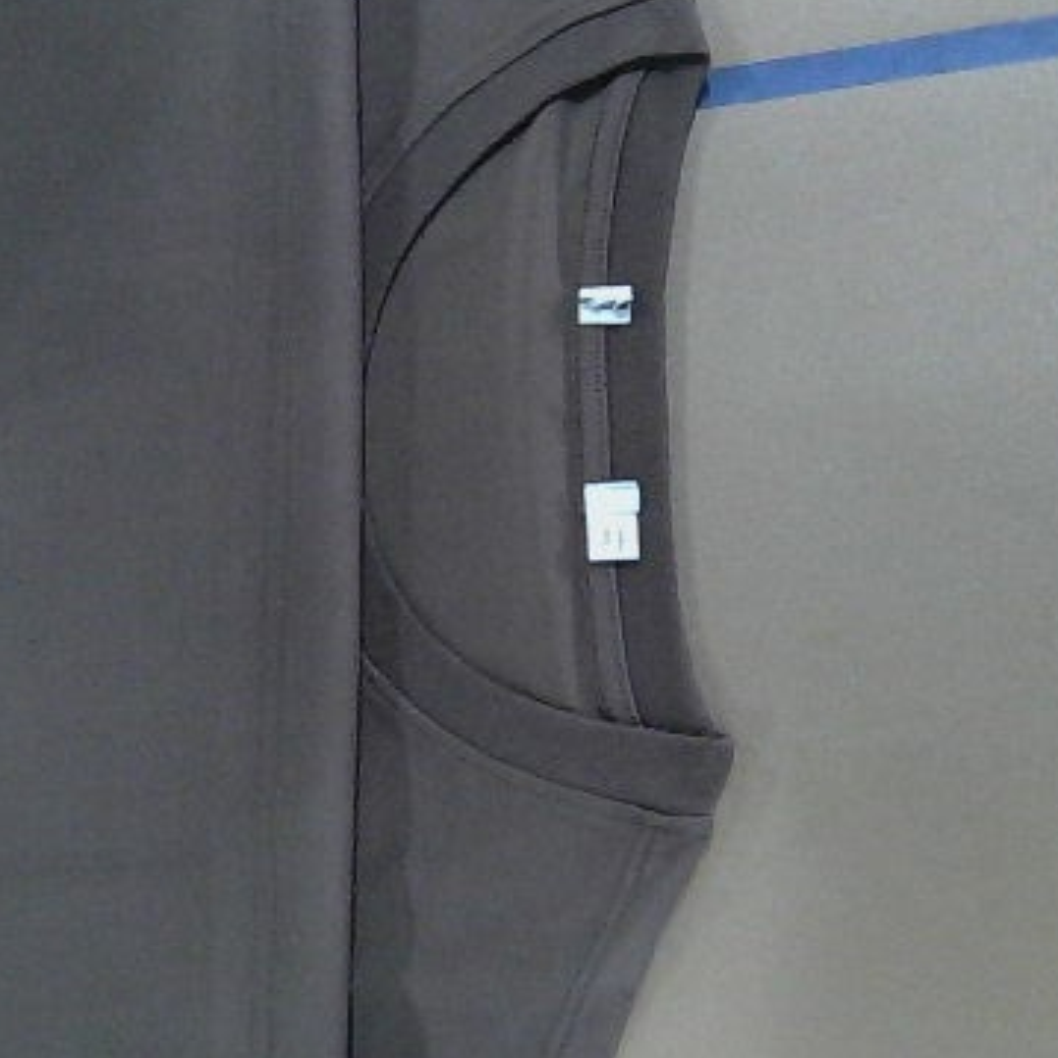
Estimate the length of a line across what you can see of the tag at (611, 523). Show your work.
Actual size ≈ 1.9 cm
Edge pixels: (611, 481), (611, 561)
Apparent size = 561 − 481 = 80 px
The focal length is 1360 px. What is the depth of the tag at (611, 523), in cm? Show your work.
Depth = focal length × actual size ÷ apparent size = 1360 × 1.9 ÷ 80 = 32.3 cm
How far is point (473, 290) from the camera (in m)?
0.34
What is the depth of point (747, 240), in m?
0.33
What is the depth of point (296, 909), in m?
0.33
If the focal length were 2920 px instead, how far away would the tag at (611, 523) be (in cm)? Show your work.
Depth = focal length × actual size ÷ apparent size = 2920 × 1.9 ÷ 80 = 69.3 cm
